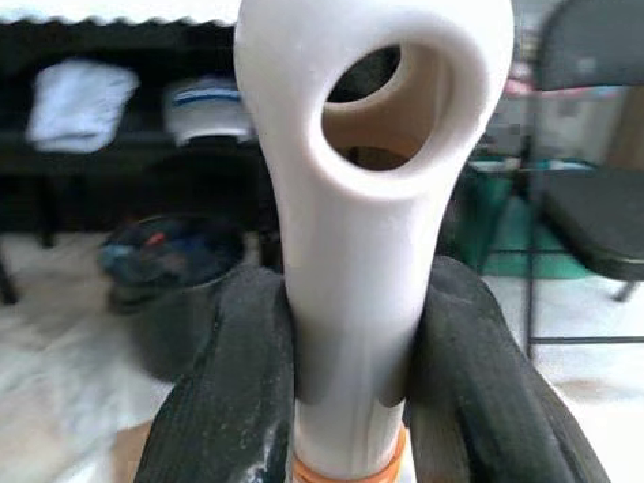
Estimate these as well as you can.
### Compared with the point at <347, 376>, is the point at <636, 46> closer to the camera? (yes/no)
No.

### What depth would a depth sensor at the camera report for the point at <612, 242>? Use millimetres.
857 mm.

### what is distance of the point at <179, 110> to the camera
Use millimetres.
1023 mm.

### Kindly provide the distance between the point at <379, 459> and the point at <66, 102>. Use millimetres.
1042 mm.

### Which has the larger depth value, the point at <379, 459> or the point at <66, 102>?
The point at <66, 102>.

